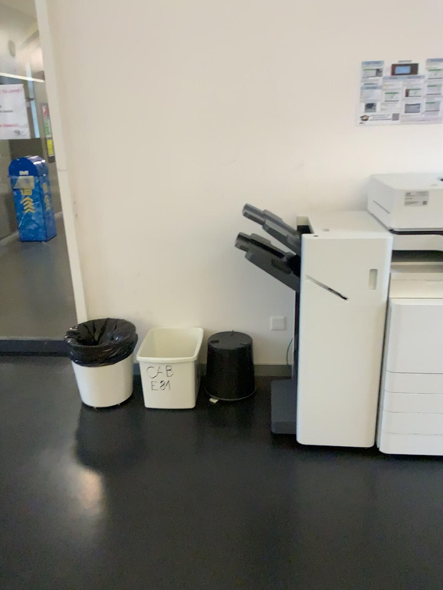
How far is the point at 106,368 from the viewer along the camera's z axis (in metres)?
2.56

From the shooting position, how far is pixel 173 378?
2.56 metres

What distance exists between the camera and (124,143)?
8.42ft

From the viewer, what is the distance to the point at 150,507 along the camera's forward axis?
1947 millimetres

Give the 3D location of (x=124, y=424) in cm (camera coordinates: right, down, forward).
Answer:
(-49, 69, 250)

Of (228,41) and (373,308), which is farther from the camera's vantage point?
(228,41)

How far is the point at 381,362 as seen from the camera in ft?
6.84

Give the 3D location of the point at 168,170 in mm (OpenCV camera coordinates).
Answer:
(-276, -625, 2600)

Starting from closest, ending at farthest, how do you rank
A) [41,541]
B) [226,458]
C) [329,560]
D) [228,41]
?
[329,560], [41,541], [226,458], [228,41]

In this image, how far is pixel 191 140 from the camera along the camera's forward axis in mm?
2541

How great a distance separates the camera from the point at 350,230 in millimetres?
2018

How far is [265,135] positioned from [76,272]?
51.2 inches

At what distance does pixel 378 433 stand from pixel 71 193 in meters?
1.96

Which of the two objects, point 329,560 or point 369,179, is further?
point 369,179

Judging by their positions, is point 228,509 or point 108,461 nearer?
point 228,509

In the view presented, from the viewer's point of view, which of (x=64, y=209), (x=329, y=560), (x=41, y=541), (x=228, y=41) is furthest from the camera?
(x=64, y=209)

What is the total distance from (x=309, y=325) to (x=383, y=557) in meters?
0.88

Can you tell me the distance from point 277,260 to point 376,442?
0.93m

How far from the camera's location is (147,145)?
2562mm

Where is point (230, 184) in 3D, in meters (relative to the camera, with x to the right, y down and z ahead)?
(0.05, -0.55, 2.60)

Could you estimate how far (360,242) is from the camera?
1.91 meters

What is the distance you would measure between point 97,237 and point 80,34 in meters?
1.02

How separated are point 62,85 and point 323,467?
7.29ft
